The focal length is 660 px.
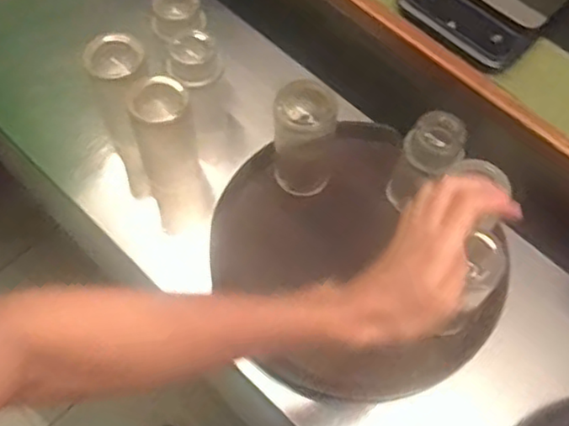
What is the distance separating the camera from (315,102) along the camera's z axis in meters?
0.710

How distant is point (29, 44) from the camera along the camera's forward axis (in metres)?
0.937

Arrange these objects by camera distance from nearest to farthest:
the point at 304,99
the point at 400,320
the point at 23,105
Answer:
the point at 400,320, the point at 304,99, the point at 23,105

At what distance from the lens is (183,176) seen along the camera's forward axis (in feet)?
2.765

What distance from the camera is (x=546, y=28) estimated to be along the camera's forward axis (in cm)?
70.8

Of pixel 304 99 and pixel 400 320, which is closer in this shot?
pixel 400 320

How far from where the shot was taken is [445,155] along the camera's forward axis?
2.317 feet

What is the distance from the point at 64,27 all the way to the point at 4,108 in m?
0.152

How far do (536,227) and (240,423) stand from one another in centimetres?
97.4

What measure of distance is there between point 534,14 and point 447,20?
0.292 ft

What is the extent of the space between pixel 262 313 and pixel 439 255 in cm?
14.6

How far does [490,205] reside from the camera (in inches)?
20.51

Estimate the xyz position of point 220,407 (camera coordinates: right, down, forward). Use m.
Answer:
(-0.150, 0.456, 1.547)

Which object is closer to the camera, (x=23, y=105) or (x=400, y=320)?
(x=400, y=320)

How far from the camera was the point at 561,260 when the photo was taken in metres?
0.782

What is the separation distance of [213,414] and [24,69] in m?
0.947

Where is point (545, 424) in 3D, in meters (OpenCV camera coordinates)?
(0.273, 0.222, 0.691)

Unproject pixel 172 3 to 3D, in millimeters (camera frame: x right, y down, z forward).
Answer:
(-136, -257, 803)

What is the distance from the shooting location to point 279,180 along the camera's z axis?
840 millimetres

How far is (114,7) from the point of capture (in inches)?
38.51

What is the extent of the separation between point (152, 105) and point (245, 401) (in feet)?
3.305

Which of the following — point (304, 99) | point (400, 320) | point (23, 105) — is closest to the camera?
point (400, 320)
